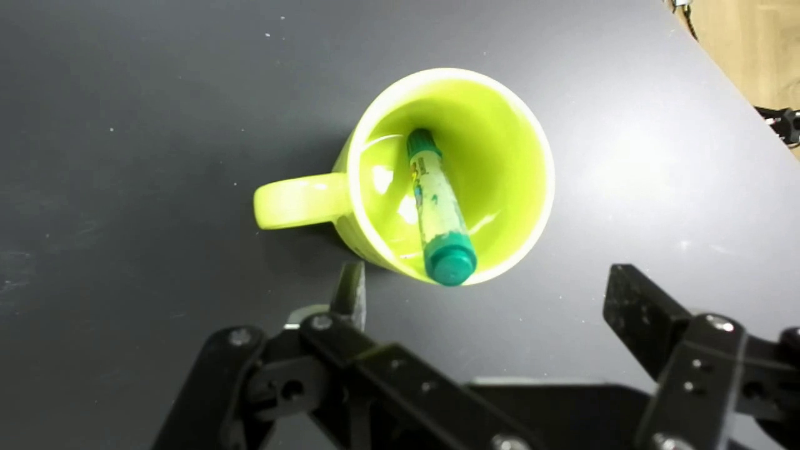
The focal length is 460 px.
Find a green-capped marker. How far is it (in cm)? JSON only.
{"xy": [448, 252], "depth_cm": 16.4}
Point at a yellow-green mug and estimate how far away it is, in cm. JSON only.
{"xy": [454, 102], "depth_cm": 20.6}
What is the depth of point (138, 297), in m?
0.238
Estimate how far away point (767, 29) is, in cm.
135.9
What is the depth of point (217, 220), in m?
0.249
